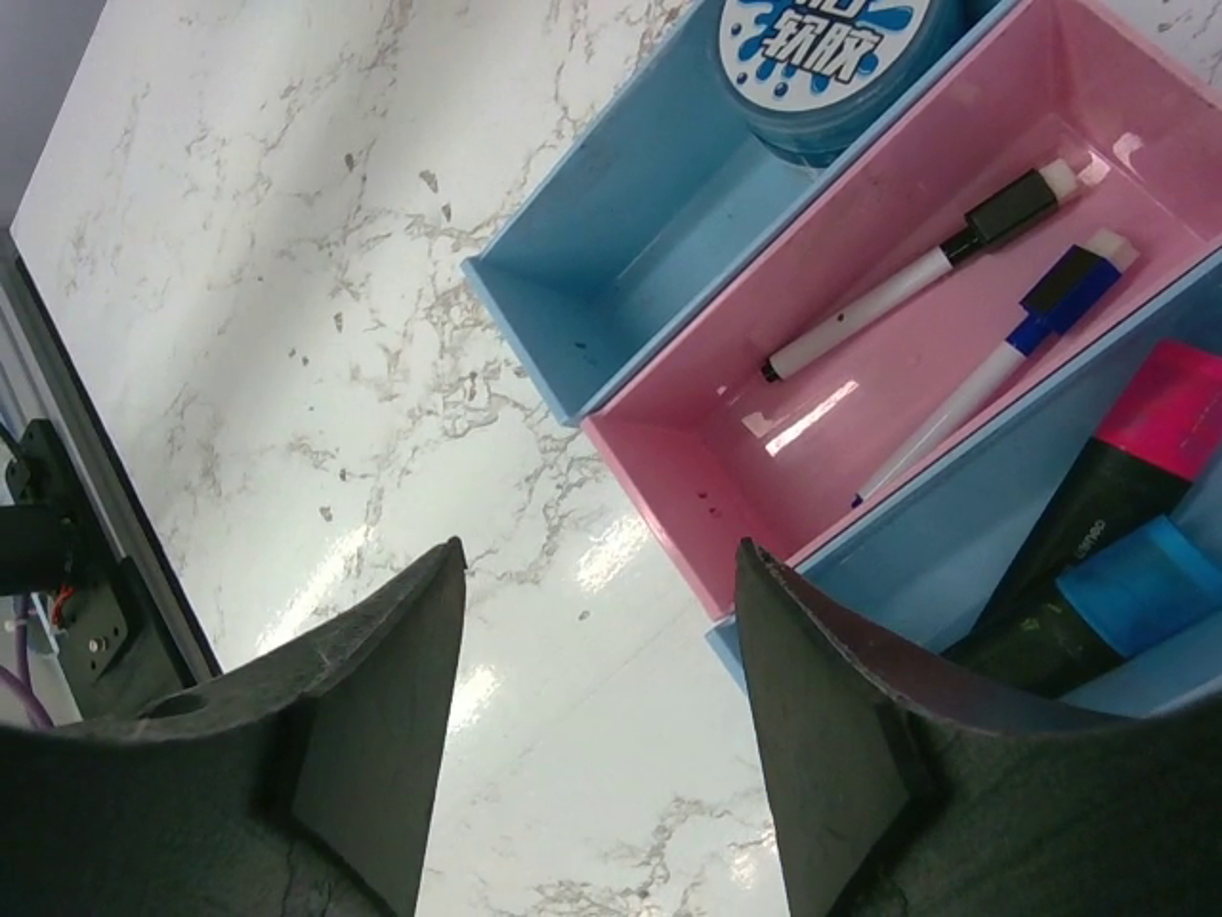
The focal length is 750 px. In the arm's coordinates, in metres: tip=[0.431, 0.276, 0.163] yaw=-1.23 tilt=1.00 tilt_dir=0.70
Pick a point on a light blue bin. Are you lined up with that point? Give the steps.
Light blue bin: pixel (629, 230)
Going straight down, the gripper lands at: (787, 531)
Error right in the picture ≈ -0.055 m
Error up in the picture ≈ 0.117 m
Picture right, in the arm's axes = (cos(yaw), sin(yaw)) = (cos(-1.23), sin(-1.23)) = (0.334, -0.942)
Picture up, in the arm's axes = (-sin(yaw), cos(yaw)) = (0.942, 0.334)
Move = error right × picture right + error up × picture up = -0.055 × (0.334, -0.942) + 0.117 × (0.942, 0.334) = (0.092, 0.091) m
Target = tip + move = (0.431, 0.276) + (0.092, 0.091) = (0.523, 0.367) m
Length of the move = √(0.092² + 0.091²) = 0.129 m
Lined up (within 0.02 m)? 0.129 ≥ 0.02, so no
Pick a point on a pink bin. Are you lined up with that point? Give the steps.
Pink bin: pixel (764, 447)
Going straight down, the gripper lands at: (787, 531)
Error right in the picture ≈ -0.008 m
Error up in the picture ≈ 0.031 m
Picture right, in the arm's axes = (cos(yaw), sin(yaw)) = (cos(-1.23), sin(-1.23)) = (0.334, -0.942)
Picture up, in the arm's axes = (-sin(yaw), cos(yaw)) = (0.942, 0.334)
Move = error right × picture right + error up × picture up = -0.008 × (0.334, -0.942) + 0.031 × (0.942, 0.334) = (0.027, 0.018) m
Target = tip + move = (0.431, 0.276) + (0.027, 0.018) = (0.458, 0.294) m
Length of the move = √(0.027² + 0.018²) = 0.032 m
Lined up (within 0.02 m)? 0.032 ≥ 0.02, so no
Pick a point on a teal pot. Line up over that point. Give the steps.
Teal pot: pixel (825, 56)
Going straight down, the gripper lands at: (787, 531)
Error right in the picture ≈ 0.033 m
Error up in the picture ≈ 0.129 m
Picture right, in the arm's axes = (cos(yaw), sin(yaw)) = (cos(-1.23), sin(-1.23)) = (0.334, -0.942)
Picture up, in the arm's axes = (-sin(yaw), cos(yaw)) = (0.942, 0.334)
Move = error right × picture right + error up × picture up = 0.033 × (0.334, -0.942) + 0.129 × (0.942, 0.334) = (0.133, 0.012) m
Target = tip + move = (0.431, 0.276) + (0.133, 0.012) = (0.564, 0.288) m
Length of the move = √(0.133² + 0.012²) = 0.134 m
Lined up before moving (within 0.02 m)? 0.134 ≥ 0.02, so no
